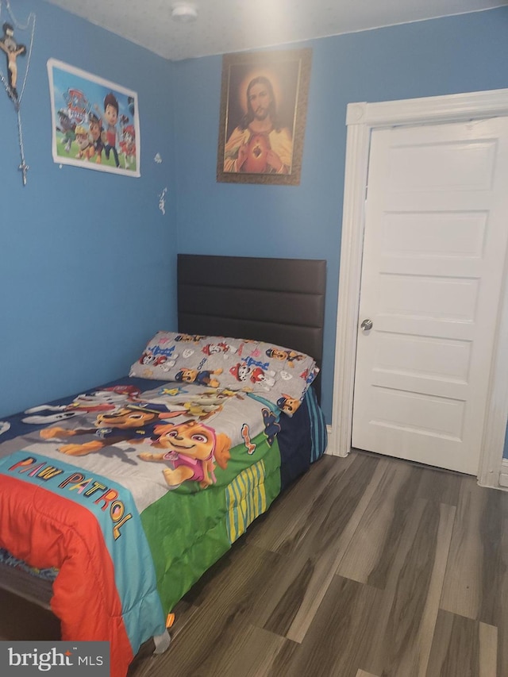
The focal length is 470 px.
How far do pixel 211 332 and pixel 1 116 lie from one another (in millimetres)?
1666

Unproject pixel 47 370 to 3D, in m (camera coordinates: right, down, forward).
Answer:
(-1.07, 0.16, 2.42)

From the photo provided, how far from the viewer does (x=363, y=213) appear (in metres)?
2.71

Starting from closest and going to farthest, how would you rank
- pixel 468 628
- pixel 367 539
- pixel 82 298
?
1. pixel 468 628
2. pixel 367 539
3. pixel 82 298

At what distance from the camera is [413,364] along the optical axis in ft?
9.08

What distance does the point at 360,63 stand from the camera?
254 centimetres

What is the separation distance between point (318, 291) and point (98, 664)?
2.08 m

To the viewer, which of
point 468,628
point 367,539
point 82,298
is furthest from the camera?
point 82,298

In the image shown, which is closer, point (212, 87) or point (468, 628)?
point (468, 628)

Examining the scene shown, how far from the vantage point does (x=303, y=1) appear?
2180mm

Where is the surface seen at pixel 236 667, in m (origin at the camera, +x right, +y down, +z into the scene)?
(-0.06, 1.08, 1.53)

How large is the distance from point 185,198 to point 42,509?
2312 mm

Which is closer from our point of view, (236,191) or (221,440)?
(221,440)

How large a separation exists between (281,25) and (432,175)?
114 centimetres

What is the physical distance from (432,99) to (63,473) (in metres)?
2.45

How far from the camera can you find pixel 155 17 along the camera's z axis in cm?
238

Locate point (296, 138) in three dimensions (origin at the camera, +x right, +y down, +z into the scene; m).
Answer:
(0.25, -1.18, 2.75)

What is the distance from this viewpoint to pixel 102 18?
2396 mm

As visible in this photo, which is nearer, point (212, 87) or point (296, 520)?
point (296, 520)

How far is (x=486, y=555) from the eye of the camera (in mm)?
2086

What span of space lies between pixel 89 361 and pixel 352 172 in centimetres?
185

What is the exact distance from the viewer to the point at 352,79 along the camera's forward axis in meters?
2.57

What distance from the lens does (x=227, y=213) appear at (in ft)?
10.1
